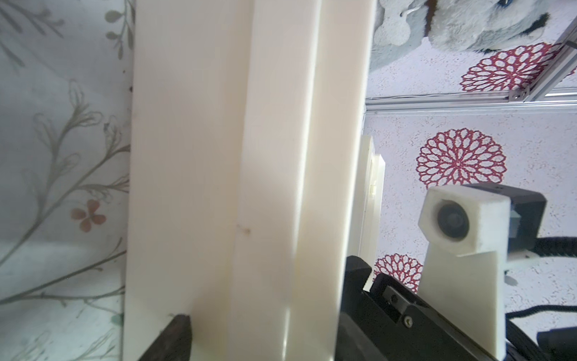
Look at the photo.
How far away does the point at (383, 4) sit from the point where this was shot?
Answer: 0.267 m
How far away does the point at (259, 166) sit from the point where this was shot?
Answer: 0.070 m
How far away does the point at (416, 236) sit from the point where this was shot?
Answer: 0.751 m
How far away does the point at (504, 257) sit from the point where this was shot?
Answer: 0.126 m
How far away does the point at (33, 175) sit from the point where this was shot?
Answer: 0.075 m
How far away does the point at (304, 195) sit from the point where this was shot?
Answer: 0.070 m
